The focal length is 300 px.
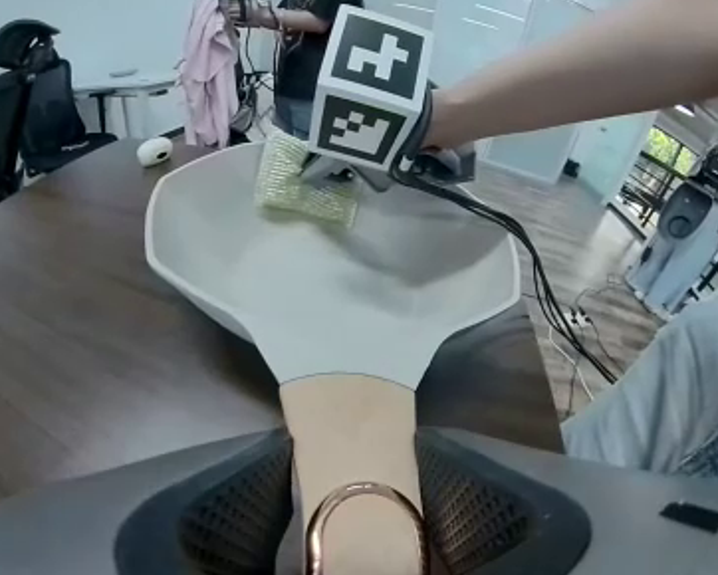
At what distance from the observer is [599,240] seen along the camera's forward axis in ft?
8.13

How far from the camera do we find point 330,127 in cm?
18.3

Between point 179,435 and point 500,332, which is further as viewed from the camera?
point 500,332

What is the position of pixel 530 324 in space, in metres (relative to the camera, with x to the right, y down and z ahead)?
(0.187, 0.040, 0.303)

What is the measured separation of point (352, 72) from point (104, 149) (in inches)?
25.09

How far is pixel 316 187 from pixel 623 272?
2.90 meters

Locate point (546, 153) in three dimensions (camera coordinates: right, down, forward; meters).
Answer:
(2.732, -1.946, 3.783)

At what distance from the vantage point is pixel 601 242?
2.45 metres

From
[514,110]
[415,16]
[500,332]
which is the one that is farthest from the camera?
[415,16]

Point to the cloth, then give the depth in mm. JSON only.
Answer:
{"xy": [284, 191], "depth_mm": 318}

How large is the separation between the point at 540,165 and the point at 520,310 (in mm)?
4708

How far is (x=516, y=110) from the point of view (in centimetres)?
19.3

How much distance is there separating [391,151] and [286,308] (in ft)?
0.52

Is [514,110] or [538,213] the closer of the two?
[514,110]

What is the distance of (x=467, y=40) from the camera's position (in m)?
3.22

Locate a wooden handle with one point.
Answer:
[358, 492]

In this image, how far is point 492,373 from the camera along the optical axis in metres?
0.24

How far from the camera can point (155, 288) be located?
251mm

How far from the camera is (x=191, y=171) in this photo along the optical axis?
0.24 meters
